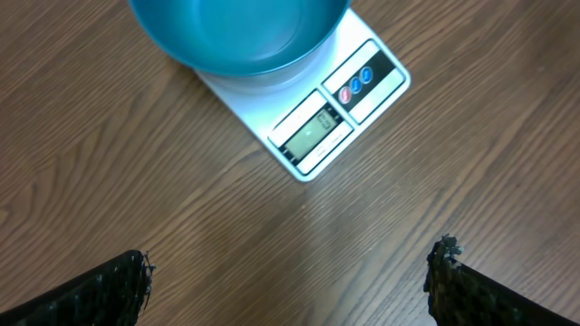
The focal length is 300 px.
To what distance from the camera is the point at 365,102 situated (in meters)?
0.287

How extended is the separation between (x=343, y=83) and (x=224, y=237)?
0.635 feet

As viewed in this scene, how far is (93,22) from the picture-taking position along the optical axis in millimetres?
310

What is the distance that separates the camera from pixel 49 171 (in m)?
0.302

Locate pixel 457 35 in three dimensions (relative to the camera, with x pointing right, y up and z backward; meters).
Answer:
(0.174, 0.135, -0.307)

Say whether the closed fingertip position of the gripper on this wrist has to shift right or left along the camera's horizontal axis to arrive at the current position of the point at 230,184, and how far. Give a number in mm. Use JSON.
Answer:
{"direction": "left", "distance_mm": 61}

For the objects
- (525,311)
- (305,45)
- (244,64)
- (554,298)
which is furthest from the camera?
(554,298)

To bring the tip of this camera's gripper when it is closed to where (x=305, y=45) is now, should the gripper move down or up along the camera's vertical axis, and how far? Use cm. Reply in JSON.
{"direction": "up", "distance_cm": 13.1}

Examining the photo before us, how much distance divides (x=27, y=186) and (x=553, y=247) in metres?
0.543

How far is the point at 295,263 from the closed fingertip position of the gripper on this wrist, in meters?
0.212

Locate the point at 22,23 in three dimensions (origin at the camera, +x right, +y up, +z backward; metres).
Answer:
(-0.285, 0.149, -0.310)

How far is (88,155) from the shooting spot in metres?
0.303

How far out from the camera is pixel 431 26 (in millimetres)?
307

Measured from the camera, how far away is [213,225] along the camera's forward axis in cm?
29.9

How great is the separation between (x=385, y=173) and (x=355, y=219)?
5.6cm

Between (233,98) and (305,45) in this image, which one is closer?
(305,45)

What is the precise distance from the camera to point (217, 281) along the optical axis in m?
0.296

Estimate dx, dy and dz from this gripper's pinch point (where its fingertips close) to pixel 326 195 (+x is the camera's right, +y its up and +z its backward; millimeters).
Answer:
(37, 2, -204)

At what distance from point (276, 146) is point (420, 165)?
148mm

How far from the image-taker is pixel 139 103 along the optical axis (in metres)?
0.305

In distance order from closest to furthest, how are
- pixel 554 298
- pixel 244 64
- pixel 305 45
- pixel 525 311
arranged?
1. pixel 525 311
2. pixel 305 45
3. pixel 244 64
4. pixel 554 298

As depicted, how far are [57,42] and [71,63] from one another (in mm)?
28

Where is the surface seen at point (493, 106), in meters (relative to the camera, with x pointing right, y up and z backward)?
(0.210, 0.060, -0.303)

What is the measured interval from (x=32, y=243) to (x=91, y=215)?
6.6 centimetres

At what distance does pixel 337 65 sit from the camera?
0.929 ft

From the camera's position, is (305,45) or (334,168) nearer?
(305,45)
